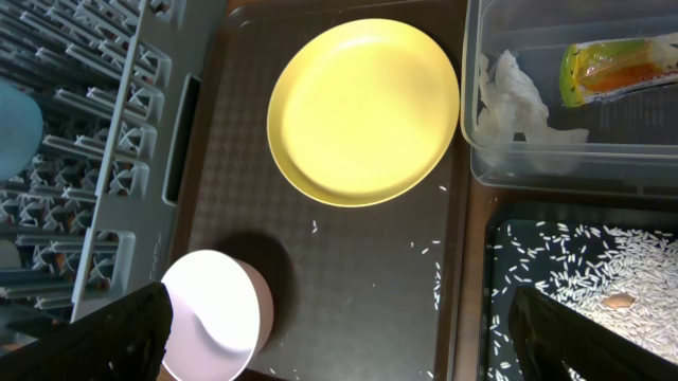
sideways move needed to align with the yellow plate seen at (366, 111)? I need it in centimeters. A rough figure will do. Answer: Right: 3 cm.
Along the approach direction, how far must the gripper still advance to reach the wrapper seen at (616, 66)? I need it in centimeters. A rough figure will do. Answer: About 20 cm.
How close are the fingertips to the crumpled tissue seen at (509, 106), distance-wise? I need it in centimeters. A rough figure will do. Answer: About 25 cm.
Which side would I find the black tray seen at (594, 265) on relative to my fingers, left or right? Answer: Right.
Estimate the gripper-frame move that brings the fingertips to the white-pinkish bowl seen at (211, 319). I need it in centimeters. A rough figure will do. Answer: Left: 13 cm, then down: 20 cm, then forward: 19 cm.
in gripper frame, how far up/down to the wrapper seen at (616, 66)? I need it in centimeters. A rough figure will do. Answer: Up: 5 cm.
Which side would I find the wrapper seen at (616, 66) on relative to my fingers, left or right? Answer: Right.
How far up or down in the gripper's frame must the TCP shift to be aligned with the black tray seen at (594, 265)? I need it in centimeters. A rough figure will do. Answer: Down: 9 cm.
